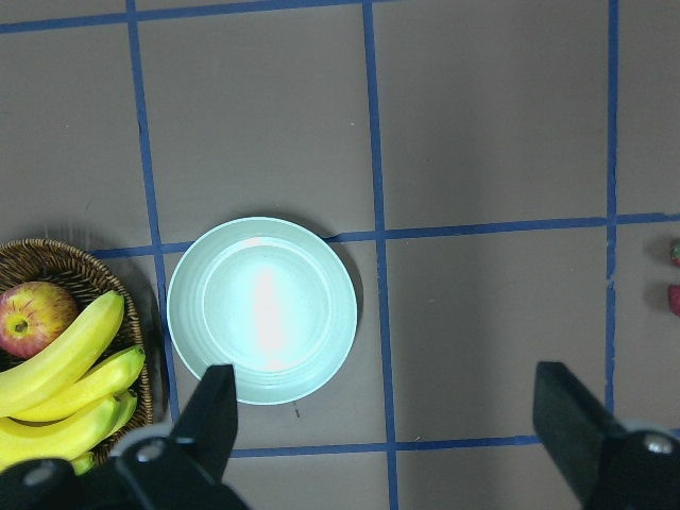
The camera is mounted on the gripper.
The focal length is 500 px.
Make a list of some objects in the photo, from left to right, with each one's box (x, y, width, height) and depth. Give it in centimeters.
- brown wicker basket: [0, 239, 153, 225]; 52.1 cm
- red apple: [0, 282, 79, 76]; 47.1 cm
- yellow banana: [0, 290, 124, 126]; 45.6 cm
- yellow banana: [0, 395, 121, 70]; 46.8 cm
- yellow banana: [12, 346, 134, 76]; 48.1 cm
- yellow banana: [107, 389, 31, 48]; 49.9 cm
- light green plate: [167, 217, 190, 188]; 52.8 cm

